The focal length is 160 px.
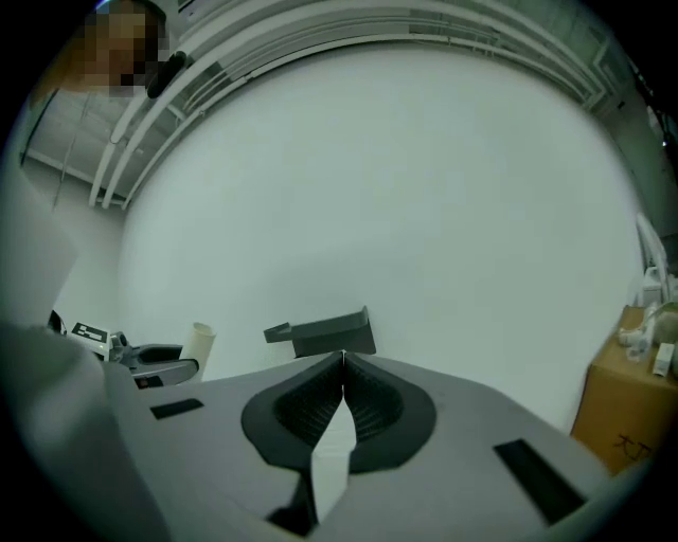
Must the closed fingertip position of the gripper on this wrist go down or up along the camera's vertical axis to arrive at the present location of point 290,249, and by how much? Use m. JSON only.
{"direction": "up", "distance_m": 0.105}

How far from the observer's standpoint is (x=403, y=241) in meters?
0.312

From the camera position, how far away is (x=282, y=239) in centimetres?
36.6

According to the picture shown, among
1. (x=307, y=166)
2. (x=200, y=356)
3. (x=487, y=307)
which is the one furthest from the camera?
(x=307, y=166)

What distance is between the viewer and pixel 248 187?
417mm

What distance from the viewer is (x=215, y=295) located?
396 millimetres

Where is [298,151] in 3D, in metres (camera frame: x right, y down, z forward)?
(-0.125, -0.352, 0.397)

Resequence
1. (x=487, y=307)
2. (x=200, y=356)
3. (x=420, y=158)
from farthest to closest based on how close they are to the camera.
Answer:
(x=420, y=158)
(x=487, y=307)
(x=200, y=356)

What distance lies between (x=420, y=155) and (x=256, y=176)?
1.527ft

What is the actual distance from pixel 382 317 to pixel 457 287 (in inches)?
6.45

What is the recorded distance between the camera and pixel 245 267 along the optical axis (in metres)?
0.380

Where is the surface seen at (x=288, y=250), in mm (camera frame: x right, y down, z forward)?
(-121, -50, 359)

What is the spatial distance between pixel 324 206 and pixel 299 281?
0.179 meters

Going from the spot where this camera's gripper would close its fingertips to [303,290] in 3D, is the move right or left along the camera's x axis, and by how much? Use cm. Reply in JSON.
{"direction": "left", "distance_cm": 7.4}

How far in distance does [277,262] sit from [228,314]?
0.211 m

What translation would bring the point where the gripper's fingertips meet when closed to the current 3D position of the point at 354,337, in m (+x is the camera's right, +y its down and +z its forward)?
(0.033, 0.076, 0.196)

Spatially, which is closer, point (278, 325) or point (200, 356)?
point (200, 356)

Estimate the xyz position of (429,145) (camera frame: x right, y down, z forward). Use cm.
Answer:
(23.2, -33.3, 32.5)

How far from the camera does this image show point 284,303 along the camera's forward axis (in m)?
0.346

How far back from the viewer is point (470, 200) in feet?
0.959

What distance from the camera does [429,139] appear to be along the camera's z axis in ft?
1.073

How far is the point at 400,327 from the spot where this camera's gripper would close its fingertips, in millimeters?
233

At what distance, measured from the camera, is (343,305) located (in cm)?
32.1

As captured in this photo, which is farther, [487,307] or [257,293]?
[257,293]

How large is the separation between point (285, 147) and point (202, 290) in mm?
518

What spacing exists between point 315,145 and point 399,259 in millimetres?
399

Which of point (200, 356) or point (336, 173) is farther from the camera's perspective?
point (336, 173)
